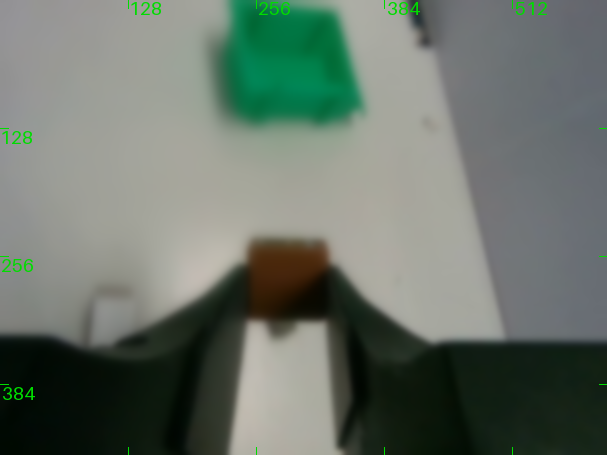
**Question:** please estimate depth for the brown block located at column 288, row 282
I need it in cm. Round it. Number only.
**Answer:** 14

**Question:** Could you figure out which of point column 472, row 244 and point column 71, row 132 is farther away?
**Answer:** point column 472, row 244

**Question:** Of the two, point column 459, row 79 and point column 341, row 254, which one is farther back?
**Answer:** point column 459, row 79

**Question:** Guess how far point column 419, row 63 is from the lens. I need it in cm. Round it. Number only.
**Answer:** 62

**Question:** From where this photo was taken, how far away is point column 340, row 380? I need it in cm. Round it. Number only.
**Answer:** 9

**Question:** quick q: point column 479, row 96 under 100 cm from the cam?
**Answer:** Yes

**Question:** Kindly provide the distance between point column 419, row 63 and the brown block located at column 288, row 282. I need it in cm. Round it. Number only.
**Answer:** 61

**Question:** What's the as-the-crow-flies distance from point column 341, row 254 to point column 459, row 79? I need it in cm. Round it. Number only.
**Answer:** 37

